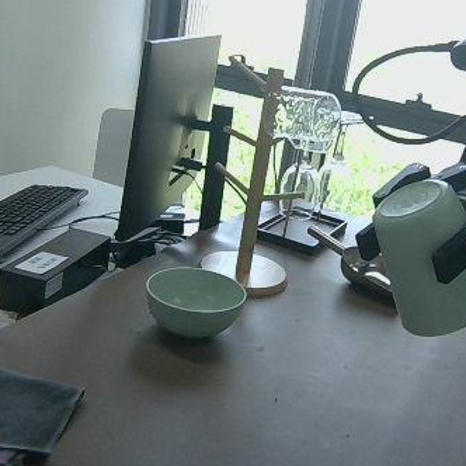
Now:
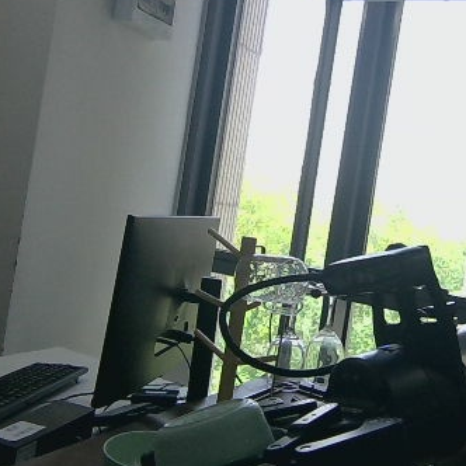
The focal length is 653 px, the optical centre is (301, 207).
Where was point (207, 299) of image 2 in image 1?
[219, 128]
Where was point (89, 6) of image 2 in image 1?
out of view
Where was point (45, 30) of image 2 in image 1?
out of view
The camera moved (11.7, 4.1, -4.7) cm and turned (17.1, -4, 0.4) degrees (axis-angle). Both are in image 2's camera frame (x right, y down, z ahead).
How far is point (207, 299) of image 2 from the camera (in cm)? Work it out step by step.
Match in image 1: (219, 128)
Lens distortion: small
With the camera's turn undone = (219, 128) rotated by (-17.1, 4, -0.4) degrees = (265, 325)
Shift in x = 265 - 207 = 58 px
Pixels from centre = 265 - 301 = -36 px
Depth = (focal length · move right - pixels from centre · move ahead) / shift = (653 · 11.7 - (-36) · (-4.7)) / 58 = (7640.1 - 169.2) / 58 = 7470.9 / 58 = 128.8 cm
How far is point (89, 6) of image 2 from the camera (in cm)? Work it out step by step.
Match in image 1: out of view, so can't triangulate
Depth by eye ≈ 243.7 cm
